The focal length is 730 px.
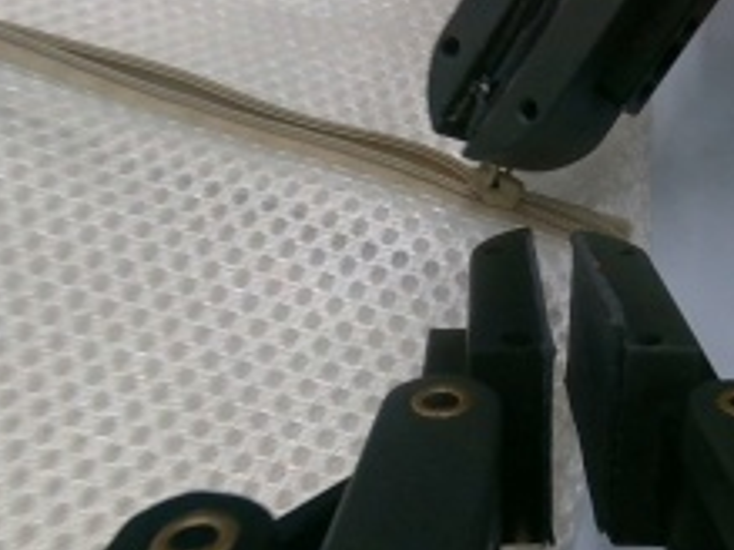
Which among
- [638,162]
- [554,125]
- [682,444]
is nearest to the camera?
[682,444]

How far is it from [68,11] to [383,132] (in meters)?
0.07

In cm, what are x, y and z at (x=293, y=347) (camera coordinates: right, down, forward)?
(-1.1, 1.2, 12.0)

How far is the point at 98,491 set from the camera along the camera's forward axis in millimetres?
111

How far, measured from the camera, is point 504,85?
4.27 inches

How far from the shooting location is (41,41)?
151mm

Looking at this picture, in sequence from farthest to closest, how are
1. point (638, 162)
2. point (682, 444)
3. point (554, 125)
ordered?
1. point (638, 162)
2. point (554, 125)
3. point (682, 444)

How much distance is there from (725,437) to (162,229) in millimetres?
101

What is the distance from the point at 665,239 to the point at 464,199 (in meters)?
0.04

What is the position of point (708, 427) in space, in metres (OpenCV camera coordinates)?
(0.030, 0.013, 0.060)

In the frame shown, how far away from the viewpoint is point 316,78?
149 mm

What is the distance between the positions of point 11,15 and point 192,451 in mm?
97

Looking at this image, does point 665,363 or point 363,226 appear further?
point 363,226

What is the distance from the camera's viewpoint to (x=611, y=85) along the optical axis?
10.2cm

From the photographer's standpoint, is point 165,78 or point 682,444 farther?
point 165,78

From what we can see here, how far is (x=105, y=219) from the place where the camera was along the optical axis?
13.3 centimetres

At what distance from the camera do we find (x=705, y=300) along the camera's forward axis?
125 millimetres

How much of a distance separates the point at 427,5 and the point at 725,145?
0.07 m

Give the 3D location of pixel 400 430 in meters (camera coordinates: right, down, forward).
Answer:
(0.003, 0.014, 0.064)

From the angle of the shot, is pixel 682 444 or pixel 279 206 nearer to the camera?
pixel 682 444

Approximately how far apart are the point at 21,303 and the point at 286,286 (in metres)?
0.04

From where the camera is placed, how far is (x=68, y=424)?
0.12 metres

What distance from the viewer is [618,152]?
141 millimetres
